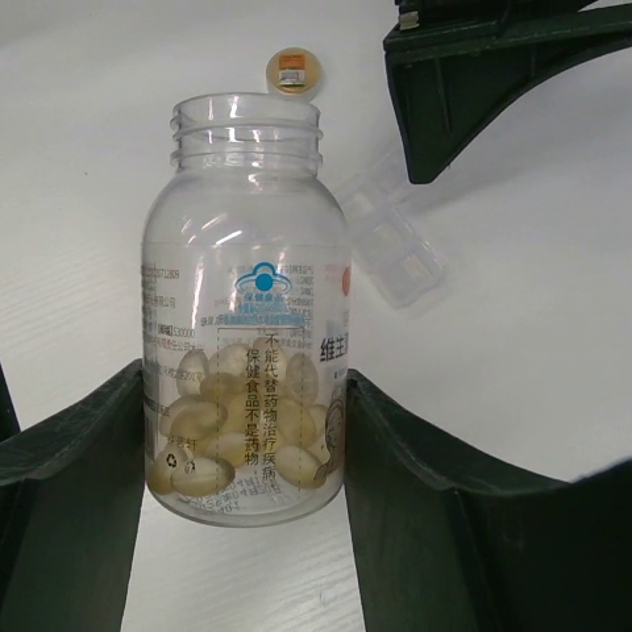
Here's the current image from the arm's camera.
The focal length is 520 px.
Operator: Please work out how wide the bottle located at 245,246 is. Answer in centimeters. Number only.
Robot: 4.6
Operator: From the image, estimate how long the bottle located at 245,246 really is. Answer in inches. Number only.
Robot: 3.6
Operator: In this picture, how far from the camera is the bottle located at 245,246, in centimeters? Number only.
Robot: 10.3
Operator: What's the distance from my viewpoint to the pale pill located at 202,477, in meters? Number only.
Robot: 0.108
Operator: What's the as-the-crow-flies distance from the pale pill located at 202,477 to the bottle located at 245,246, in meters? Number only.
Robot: 0.049
